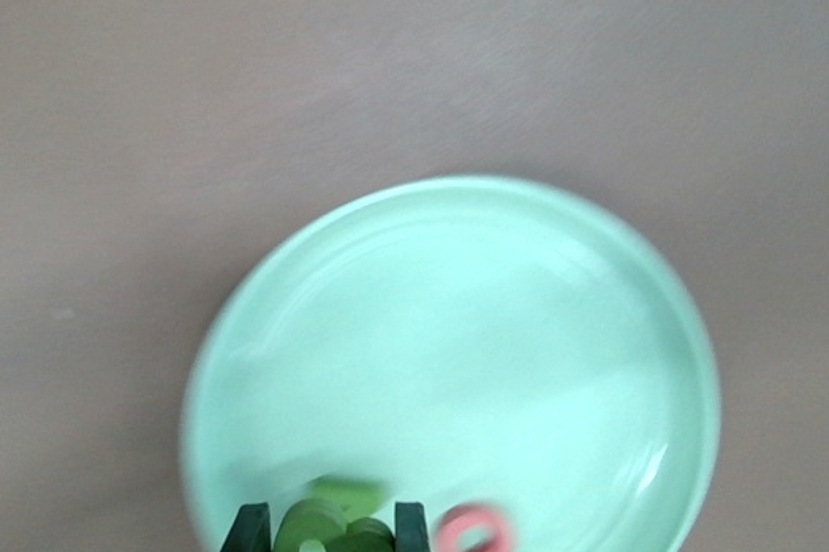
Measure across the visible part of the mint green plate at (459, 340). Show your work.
Real span ≈ 19.2 cm
Edges: (208, 337), (717, 427)
Apparent span = √((717 - 208)² + (427 - 337)²) = 517 px
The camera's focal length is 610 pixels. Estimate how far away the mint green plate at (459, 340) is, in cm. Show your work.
Depth = focal length · real span / apparent span = 610 · 19.2 / 517 = 22.7 cm
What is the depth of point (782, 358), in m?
0.253
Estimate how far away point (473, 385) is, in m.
0.246
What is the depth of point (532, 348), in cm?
24.4
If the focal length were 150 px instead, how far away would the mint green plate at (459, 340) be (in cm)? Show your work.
Depth = focal length · real span / apparent span = 150 · 19.2 / 517 = 5.6 cm
